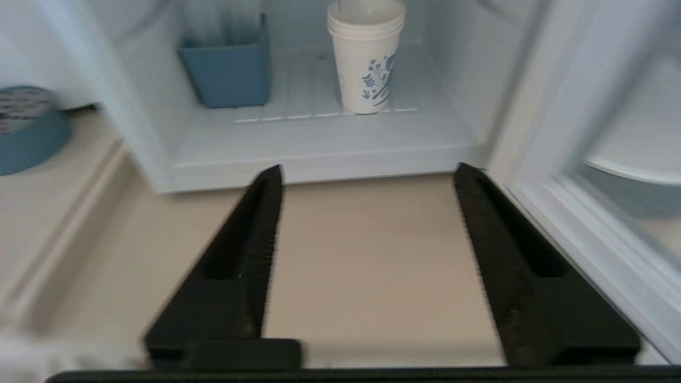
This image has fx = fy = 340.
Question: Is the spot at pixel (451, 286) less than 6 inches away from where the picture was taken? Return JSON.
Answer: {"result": false}

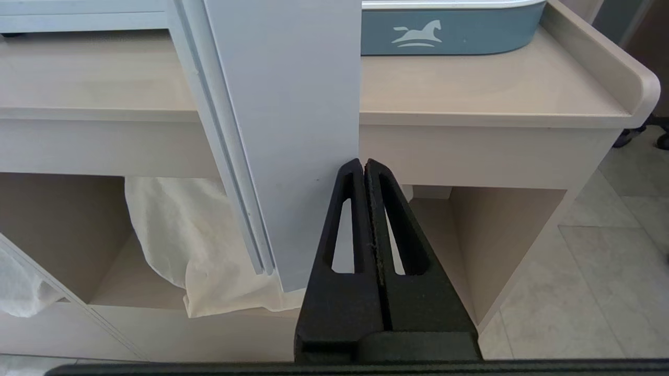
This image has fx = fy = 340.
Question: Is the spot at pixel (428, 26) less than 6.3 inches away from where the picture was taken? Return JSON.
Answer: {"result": false}

